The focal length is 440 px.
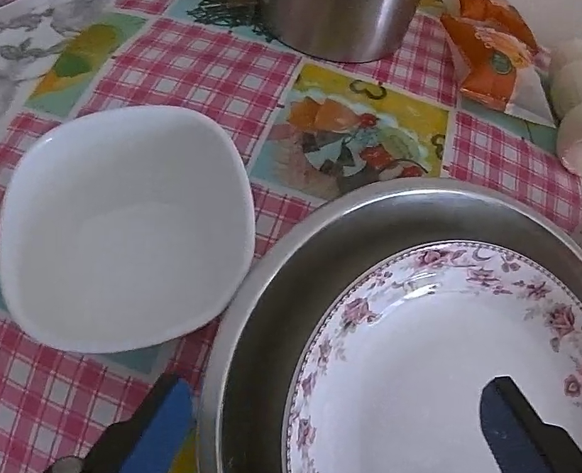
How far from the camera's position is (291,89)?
292mm

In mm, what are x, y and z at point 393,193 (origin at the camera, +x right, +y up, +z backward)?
(46, 19, -190)

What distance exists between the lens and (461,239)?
193mm

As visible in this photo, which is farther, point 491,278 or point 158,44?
point 158,44

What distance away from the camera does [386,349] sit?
184mm

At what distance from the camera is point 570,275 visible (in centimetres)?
19.8

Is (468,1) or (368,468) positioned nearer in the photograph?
(368,468)

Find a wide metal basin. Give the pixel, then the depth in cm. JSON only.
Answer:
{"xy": [247, 363], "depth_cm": 14.9}

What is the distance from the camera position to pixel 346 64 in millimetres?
317

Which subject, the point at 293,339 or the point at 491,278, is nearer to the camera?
the point at 293,339

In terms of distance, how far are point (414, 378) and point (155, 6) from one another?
1.103 feet

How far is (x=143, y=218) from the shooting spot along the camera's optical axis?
230 millimetres

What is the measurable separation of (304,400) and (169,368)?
3.23 inches

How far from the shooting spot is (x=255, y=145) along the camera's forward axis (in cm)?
26.4

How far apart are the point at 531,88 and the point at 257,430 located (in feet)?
1.026

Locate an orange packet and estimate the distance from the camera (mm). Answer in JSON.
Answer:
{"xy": [495, 50], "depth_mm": 286}

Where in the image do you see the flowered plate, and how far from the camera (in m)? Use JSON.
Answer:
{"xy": [456, 433], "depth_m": 0.181}

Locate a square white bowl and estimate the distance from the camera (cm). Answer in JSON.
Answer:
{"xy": [126, 227], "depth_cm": 22.7}

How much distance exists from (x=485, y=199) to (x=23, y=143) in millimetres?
280

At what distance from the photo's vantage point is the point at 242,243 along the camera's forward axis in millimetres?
172

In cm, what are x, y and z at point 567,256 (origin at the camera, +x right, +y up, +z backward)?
(14.9, -1.0, -20.1)
